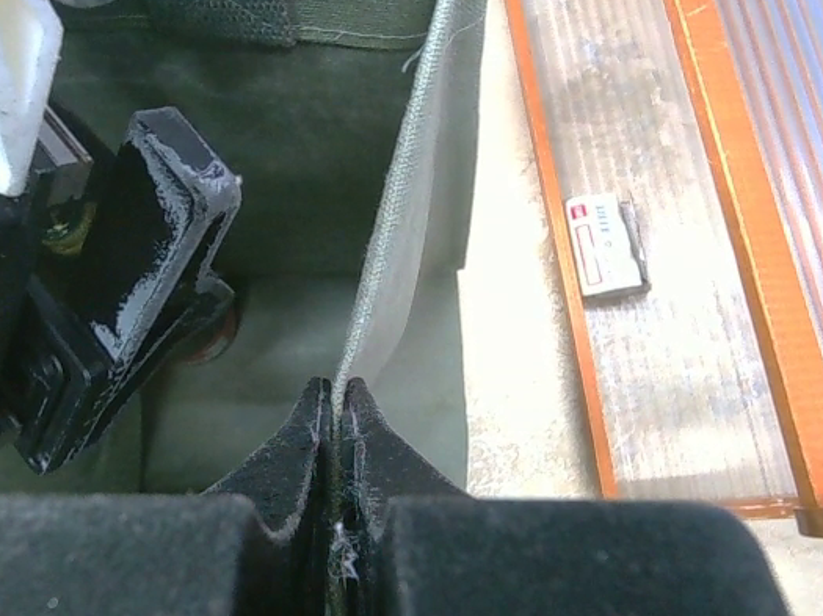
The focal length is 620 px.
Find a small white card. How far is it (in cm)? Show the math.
Pixel: (604, 240)
Opposite edges: (596, 194), (615, 296)
Apparent size = √((615 − 596)² + (296 − 194)²) = 104 px
Real size ≈ 7.2 cm
Distance = focal length × real size / apparent size = 620 × 7.2 / 104 = 42.9 cm
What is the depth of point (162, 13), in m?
0.167
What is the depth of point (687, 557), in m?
0.032
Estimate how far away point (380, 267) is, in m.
0.137
